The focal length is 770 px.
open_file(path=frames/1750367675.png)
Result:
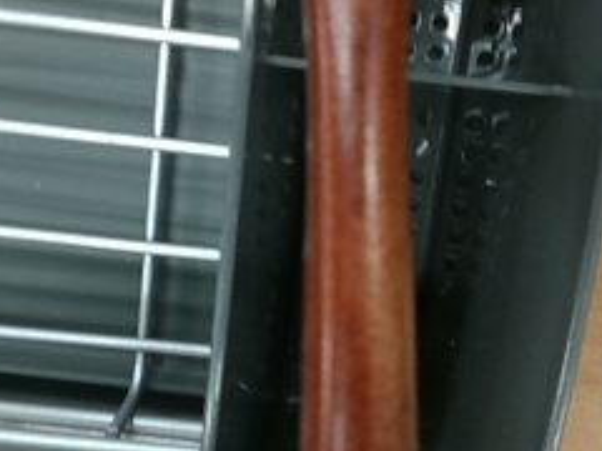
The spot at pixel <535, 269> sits 0.135 meters from the camera.
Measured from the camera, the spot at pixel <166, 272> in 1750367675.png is 0.239 meters away.
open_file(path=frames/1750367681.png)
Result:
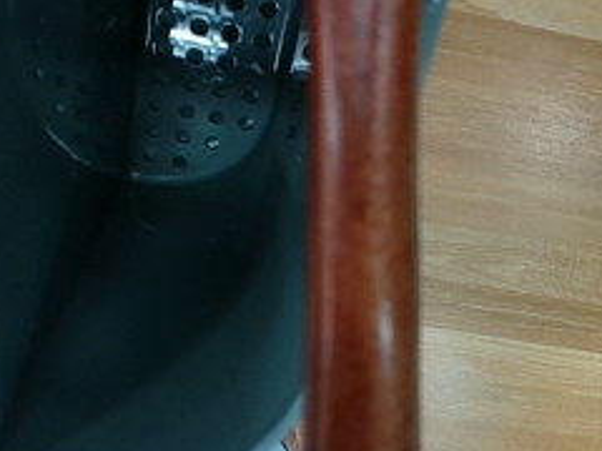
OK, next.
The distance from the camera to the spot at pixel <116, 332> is 0.174 meters.
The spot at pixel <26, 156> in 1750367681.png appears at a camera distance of 0.124 meters.
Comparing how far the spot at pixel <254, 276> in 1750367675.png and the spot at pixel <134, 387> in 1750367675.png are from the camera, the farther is the spot at pixel <134, 387> in 1750367675.png.
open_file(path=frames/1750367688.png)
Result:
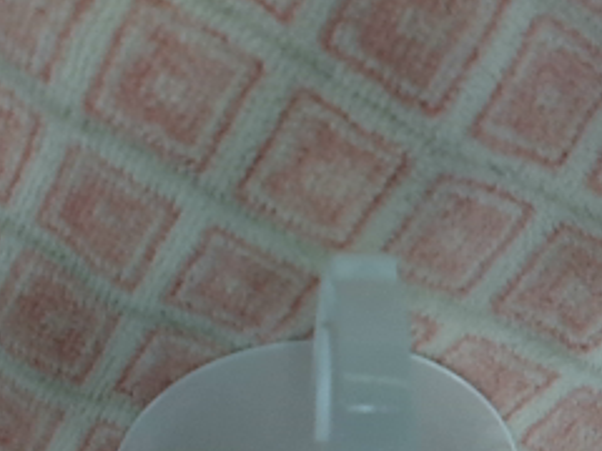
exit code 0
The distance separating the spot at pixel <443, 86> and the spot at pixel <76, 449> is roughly 0.085 meters.
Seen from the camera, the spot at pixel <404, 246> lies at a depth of 0.109 meters.
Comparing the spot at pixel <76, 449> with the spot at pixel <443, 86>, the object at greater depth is the spot at pixel <76, 449>.
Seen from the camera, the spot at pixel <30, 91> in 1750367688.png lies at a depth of 0.102 meters.
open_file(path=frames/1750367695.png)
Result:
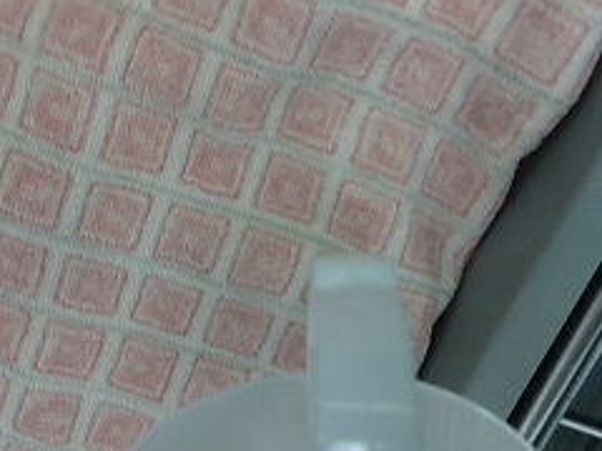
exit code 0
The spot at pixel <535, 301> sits 0.201 meters from the camera.
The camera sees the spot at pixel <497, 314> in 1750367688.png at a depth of 0.117 meters.
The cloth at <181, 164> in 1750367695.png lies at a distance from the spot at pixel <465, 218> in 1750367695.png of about 0.082 meters.
